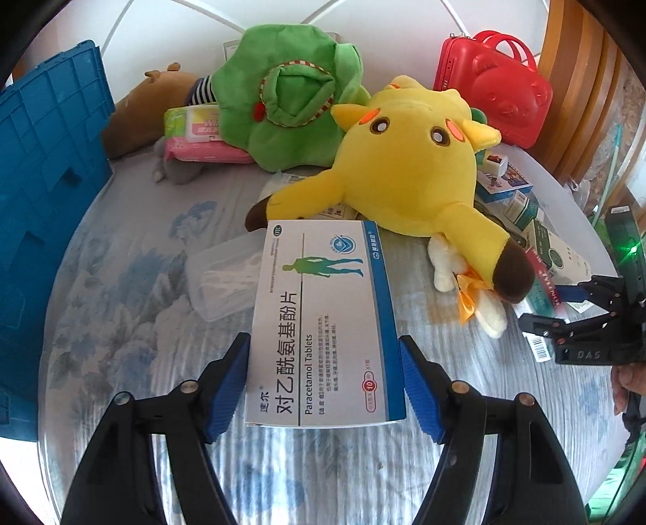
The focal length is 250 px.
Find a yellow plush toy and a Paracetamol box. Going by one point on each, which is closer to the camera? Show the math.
Yellow plush toy: pixel (407, 169), depth ~ 18.3 cm
Paracetamol box: pixel (323, 319), depth ~ 13.3 cm
Depths: 13.3 < 18.3
Closer to the camera: Paracetamol box
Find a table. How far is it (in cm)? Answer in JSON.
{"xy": [121, 322], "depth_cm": 20.1}
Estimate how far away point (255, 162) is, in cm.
32.8
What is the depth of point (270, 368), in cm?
11.4
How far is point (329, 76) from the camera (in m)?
0.248
